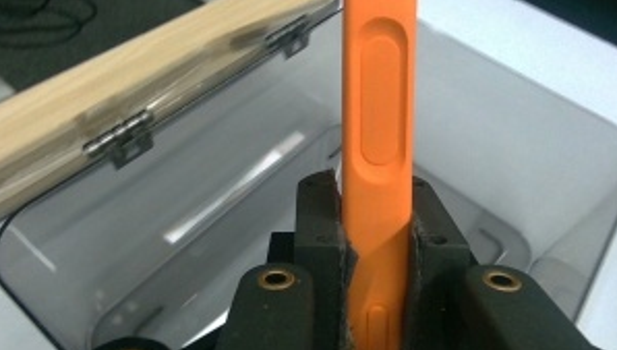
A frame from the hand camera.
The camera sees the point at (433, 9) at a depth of 0.450 m.
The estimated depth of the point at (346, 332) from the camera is 0.081 m.
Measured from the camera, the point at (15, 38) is 1.275 m away.
